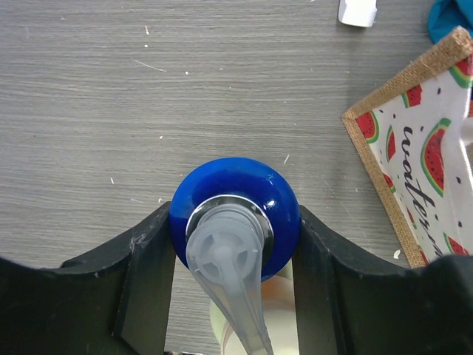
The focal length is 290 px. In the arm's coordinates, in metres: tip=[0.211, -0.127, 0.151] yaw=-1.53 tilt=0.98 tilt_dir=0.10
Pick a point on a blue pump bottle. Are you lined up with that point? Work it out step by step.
Blue pump bottle: pixel (222, 185)
Going straight down, the gripper lands at: (232, 211)
Gap right in the image ≈ -0.002 m
Gap up in the image ≈ 0.011 m
Image right, in the arm's axes = (cos(yaw), sin(yaw)) = (cos(-1.53), sin(-1.53)) = (0.041, -0.999)
Image up, in the arm's axes = (-sin(yaw), cos(yaw)) = (0.999, 0.041)
Move = gap right · image right + gap up · image up = -0.002 · (0.041, -0.999) + 0.011 · (0.999, 0.041) = (0.011, 0.002) m
Target = tip + move = (0.211, -0.127) + (0.011, 0.002) = (0.222, -0.125) m
Distance to move = √(0.011² + 0.002²) = 0.011 m
Lined up (within 0.02 m)? 0.011 < 0.02, so yes
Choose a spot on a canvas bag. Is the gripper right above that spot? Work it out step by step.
Canvas bag: pixel (392, 140)
Going straight down, the gripper lands at: (232, 211)
Gap right in the image ≈ 0.110 m
Gap up in the image ≈ 0.051 m
Image right, in the arm's axes = (cos(yaw), sin(yaw)) = (cos(-1.53), sin(-1.53)) = (0.041, -0.999)
Image up, in the arm's axes = (-sin(yaw), cos(yaw)) = (0.999, 0.041)
Move = gap right · image right + gap up · image up = 0.110 · (0.041, -0.999) + 0.051 · (0.999, 0.041) = (0.055, -0.108) m
Target = tip + move = (0.211, -0.127) + (0.055, -0.108) = (0.266, -0.235) m
Distance to move = √(0.055² + (-0.108)²) = 0.121 m
Lined up (within 0.02 m)? 0.121 ≥ 0.02, so no
